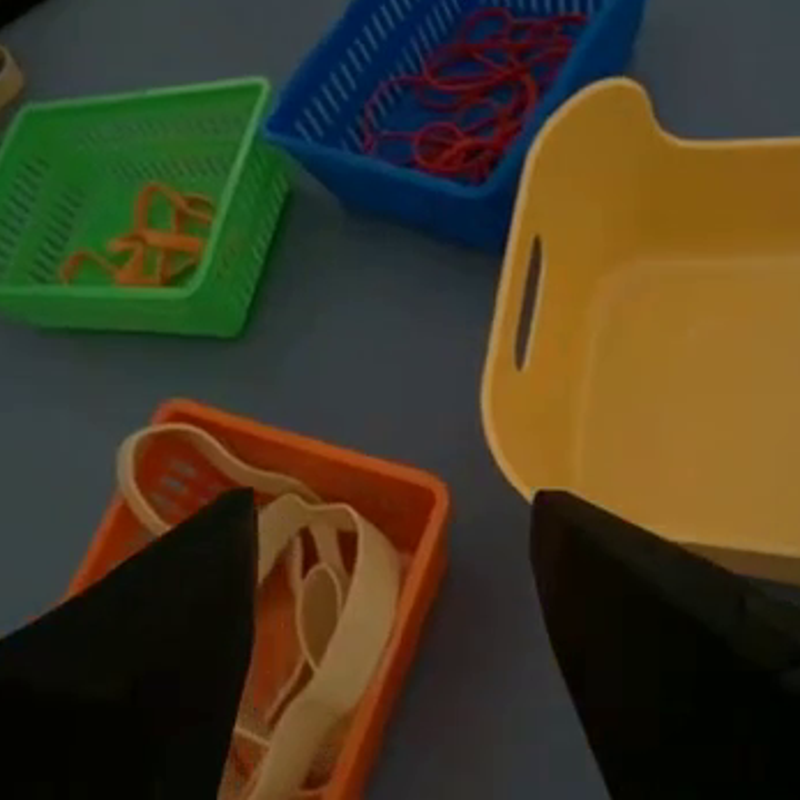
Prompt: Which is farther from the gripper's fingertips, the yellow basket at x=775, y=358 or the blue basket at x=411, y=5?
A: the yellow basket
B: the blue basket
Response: B

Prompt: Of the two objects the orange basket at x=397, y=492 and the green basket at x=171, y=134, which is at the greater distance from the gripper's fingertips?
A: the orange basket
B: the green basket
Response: B

